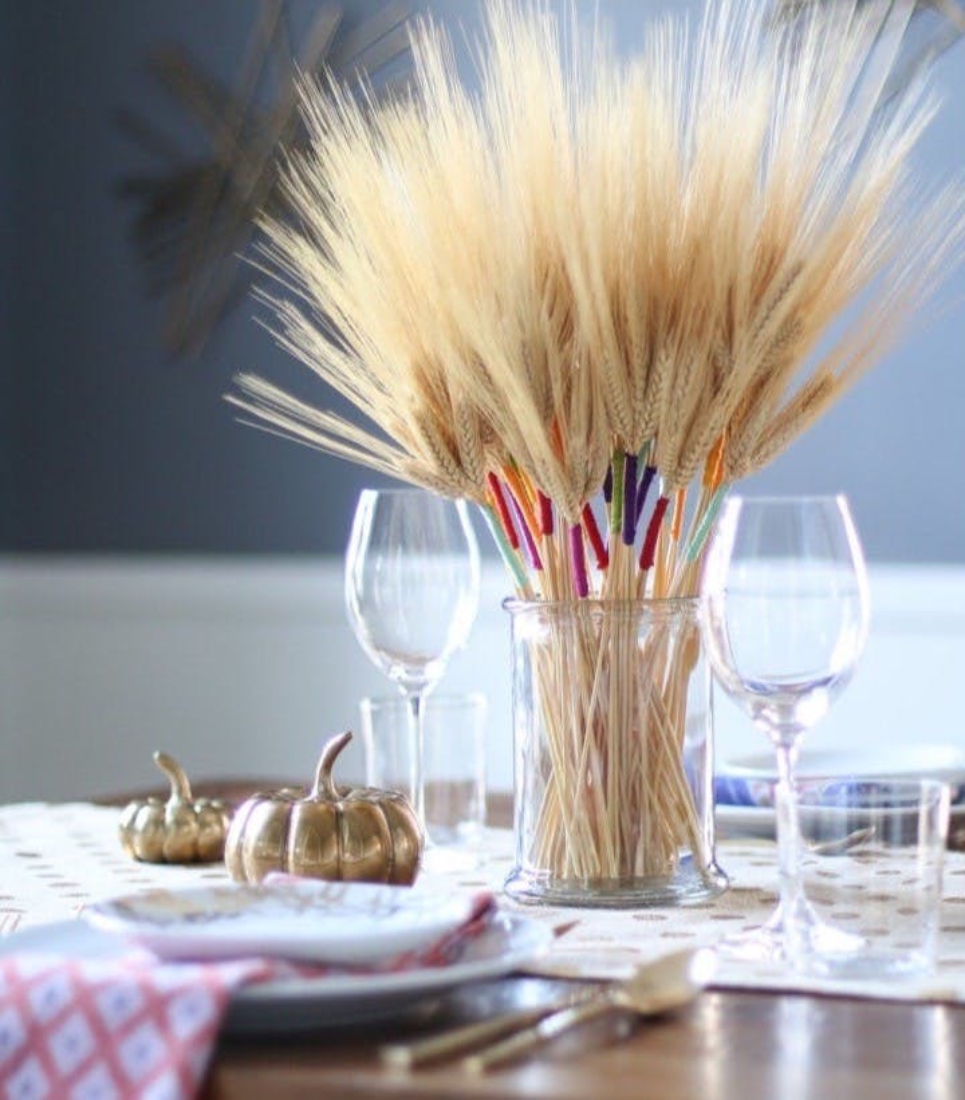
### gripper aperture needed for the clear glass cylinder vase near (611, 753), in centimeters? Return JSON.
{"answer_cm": 10.2}

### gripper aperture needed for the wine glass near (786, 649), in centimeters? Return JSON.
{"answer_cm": 7.5}

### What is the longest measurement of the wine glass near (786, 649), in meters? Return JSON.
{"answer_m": 0.219}

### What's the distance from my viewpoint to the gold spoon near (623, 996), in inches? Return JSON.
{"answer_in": 53.4}

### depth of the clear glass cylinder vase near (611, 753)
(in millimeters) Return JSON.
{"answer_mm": 1643}

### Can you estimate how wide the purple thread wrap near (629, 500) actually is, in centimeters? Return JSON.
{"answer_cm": 0.6}

